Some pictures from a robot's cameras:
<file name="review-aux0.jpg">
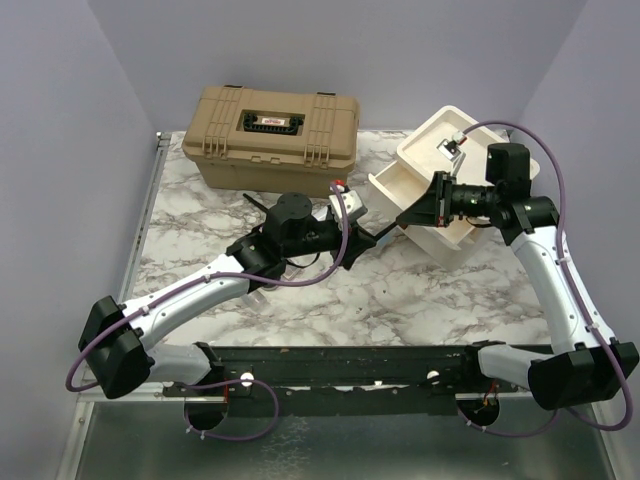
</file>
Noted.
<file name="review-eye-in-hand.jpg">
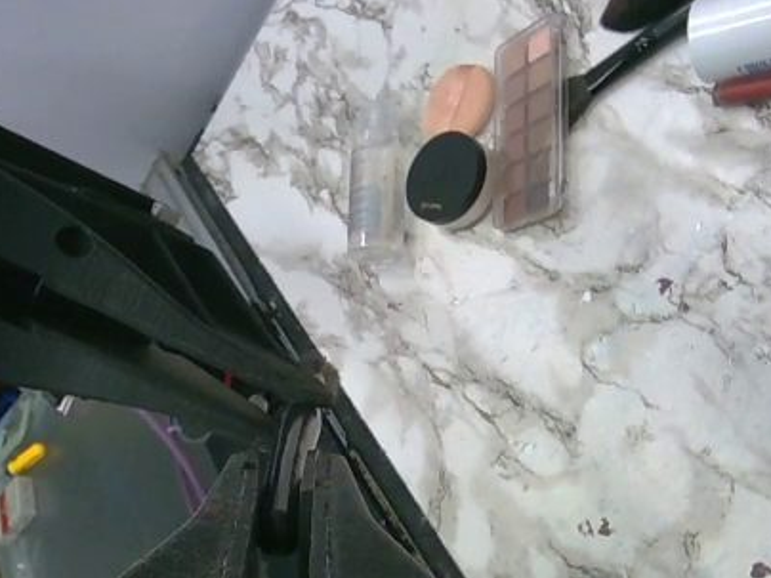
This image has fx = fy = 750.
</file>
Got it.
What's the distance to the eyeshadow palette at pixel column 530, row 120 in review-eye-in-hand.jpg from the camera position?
~47 centimetres

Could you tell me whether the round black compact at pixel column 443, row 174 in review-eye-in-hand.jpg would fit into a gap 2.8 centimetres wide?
no

